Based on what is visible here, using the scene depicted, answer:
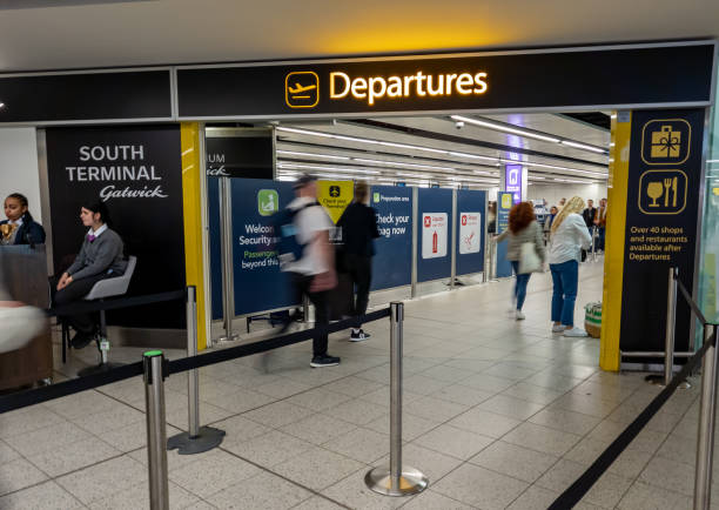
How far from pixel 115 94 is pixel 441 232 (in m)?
5.86

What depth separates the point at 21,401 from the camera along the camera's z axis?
5.11 feet

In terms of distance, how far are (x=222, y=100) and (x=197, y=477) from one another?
141 inches

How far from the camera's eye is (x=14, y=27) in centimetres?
407

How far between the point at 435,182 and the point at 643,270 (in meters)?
30.8

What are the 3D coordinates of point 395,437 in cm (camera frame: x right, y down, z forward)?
(19, 97, 282)

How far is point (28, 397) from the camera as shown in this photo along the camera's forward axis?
1.57 meters

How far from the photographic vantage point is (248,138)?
745 cm

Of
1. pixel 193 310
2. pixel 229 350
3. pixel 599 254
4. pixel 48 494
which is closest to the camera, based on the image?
pixel 229 350

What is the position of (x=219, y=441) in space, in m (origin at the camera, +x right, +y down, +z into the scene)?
(-0.90, 1.19, 3.38)

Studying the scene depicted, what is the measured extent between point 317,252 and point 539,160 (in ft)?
55.8

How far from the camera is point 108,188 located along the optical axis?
5625mm

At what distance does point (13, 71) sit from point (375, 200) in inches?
189

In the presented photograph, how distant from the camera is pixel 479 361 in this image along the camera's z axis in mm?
5184

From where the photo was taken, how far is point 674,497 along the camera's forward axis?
2738 mm

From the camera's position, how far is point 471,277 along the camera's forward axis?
11.4 m

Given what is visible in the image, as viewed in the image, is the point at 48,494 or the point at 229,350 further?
the point at 48,494

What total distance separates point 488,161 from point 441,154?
9.68 ft

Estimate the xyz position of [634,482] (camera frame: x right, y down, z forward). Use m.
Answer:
(1.50, 1.24, 2.89)

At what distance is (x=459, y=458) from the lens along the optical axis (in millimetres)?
3158

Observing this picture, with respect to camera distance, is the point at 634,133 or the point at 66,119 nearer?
the point at 634,133

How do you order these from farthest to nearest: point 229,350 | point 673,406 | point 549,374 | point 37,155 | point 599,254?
point 599,254 → point 37,155 → point 549,374 → point 673,406 → point 229,350
